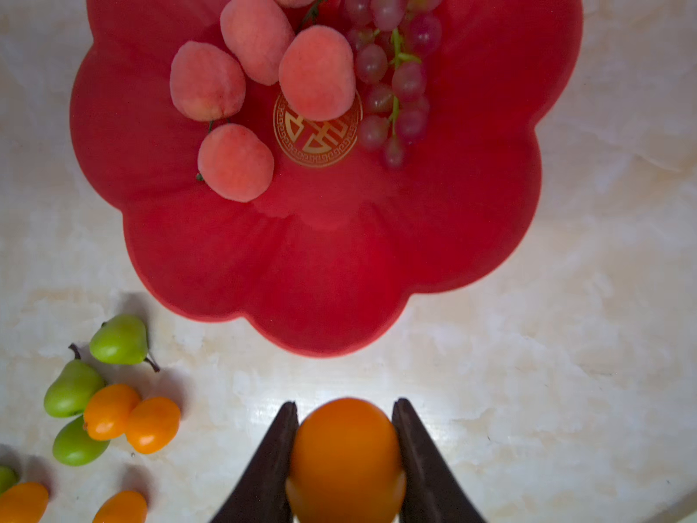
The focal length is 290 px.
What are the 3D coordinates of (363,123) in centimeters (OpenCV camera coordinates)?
(0.8, -7.7, 17.1)

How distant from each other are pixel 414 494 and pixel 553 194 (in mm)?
172

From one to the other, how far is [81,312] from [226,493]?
17.0 centimetres

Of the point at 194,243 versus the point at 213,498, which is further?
the point at 213,498

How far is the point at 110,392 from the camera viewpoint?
0.682 feet

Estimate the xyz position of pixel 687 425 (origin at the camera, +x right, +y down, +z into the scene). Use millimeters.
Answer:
(196, 88, 175)

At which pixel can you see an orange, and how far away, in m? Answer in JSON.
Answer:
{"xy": [347, 452], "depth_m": 0.073}

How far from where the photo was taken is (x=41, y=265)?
23.1 cm

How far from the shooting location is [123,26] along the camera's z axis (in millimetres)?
159

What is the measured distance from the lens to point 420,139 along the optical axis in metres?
0.159

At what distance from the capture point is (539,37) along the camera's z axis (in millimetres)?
127

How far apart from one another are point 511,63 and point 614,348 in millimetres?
163

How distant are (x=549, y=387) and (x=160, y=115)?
0.948ft

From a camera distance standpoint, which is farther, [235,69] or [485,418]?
[485,418]

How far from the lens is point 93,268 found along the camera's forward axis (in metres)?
0.224

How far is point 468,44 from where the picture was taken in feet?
0.498

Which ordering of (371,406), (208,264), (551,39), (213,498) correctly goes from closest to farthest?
(371,406) < (551,39) < (208,264) < (213,498)

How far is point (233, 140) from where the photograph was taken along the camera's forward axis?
0.160 meters
